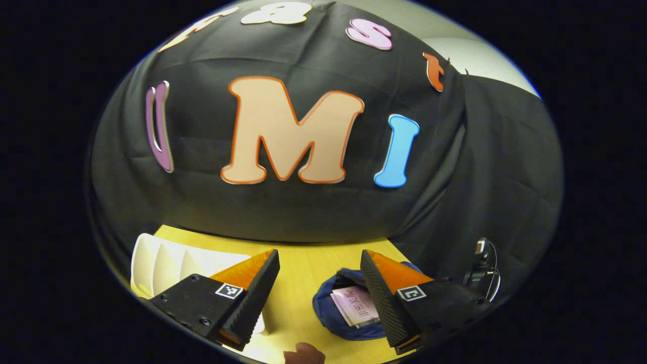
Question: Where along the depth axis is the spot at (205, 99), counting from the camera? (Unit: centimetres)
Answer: It's 19.2 cm away.

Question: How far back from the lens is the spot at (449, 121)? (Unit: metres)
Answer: Close to 0.281 m.

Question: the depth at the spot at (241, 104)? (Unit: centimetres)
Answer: The spot at (241, 104) sits about 20.4 cm away.

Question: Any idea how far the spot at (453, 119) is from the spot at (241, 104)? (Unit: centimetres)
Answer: That's roughly 47.0 cm.

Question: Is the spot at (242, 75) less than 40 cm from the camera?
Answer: Yes.

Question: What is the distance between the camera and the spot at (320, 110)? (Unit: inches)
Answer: The camera is 8.7 in from the spot at (320, 110).

